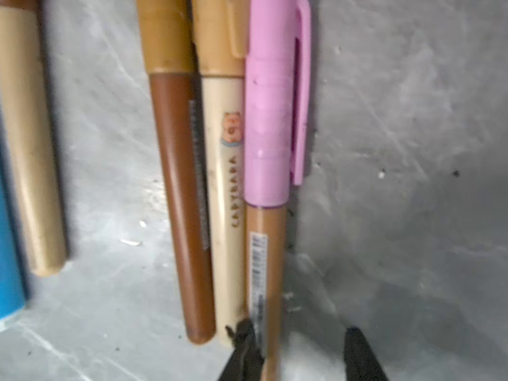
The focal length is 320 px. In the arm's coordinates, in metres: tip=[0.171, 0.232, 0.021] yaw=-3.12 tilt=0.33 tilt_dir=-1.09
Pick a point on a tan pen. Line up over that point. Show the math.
Tan pen: at (267, 257)
Spot straight below the gripper: (300, 317)
Offset right in the image ≈ -0.009 m
Offset up in the image ≈ 0.024 m
Image right, in the arm's axes = (cos(yaw), sin(yaw)) = (cos(-3.12), sin(-3.12)) = (-1.000, -0.022)
Image up, in the arm's axes = (-sin(yaw), cos(yaw)) = (0.022, -1.000)
Move = offset right · image right + offset up · image up = -0.009 · (-1.000, -0.022) + 0.024 · (0.022, -1.000) = (0.010, -0.024) m
New position = tip + move = (0.171, 0.232) + (0.010, -0.024) = (0.181, 0.208) m
Distance to move = √(0.010² + (-0.024)²) = 0.026 m
Lined up before the move (within 0.02 m)? 0.026 ≥ 0.02, so no
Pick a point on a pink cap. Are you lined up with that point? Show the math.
Pink cap: at (272, 82)
Spot straight below the gripper: (300, 317)
Offset right in the image ≈ -0.006 m
Offset up in the image ≈ 0.072 m
Image right, in the arm's axes = (cos(yaw), sin(yaw)) = (cos(-3.12), sin(-3.12)) = (-1.000, -0.022)
Image up, in the arm's axes = (-sin(yaw), cos(yaw)) = (0.022, -1.000)
Move = offset right · image right + offset up · image up = -0.006 · (-1.000, -0.022) + 0.072 · (0.022, -1.000) = (0.008, -0.072) m
New position = tip + move = (0.171, 0.232) + (0.008, -0.072) = (0.179, 0.160) m
Distance to move = √(0.008² + (-0.072)²) = 0.072 m
Lined up (within 0.02 m)? 0.072 ≥ 0.02, so no
